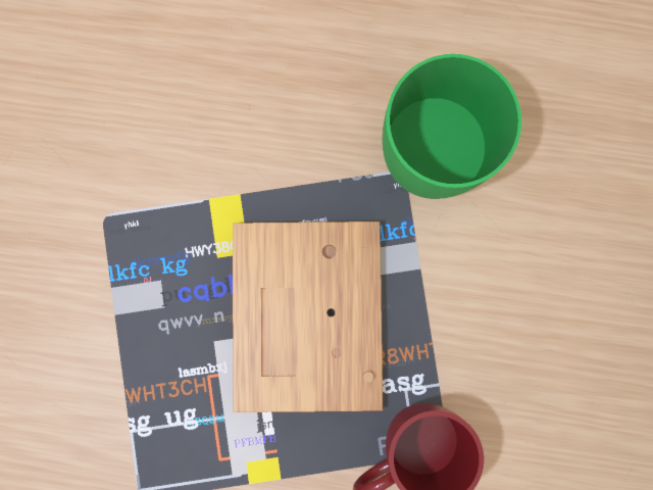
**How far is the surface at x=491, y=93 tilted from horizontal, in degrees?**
88

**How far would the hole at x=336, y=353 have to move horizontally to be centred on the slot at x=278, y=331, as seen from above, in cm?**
5

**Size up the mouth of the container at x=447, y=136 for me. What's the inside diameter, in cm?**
10

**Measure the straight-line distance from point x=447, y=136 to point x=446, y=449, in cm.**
27

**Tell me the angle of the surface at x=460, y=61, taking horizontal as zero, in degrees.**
88

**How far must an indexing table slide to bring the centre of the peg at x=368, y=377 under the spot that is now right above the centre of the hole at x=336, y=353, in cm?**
3

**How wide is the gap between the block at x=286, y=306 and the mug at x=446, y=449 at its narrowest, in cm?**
1

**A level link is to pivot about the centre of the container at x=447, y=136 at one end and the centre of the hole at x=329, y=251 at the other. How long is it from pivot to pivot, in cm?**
13

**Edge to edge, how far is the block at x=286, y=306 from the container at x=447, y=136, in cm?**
4

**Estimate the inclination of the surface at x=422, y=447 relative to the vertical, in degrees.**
90

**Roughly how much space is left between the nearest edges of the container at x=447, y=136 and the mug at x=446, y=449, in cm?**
17

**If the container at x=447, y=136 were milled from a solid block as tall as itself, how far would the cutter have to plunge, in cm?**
11

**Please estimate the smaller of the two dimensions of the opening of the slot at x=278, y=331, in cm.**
3

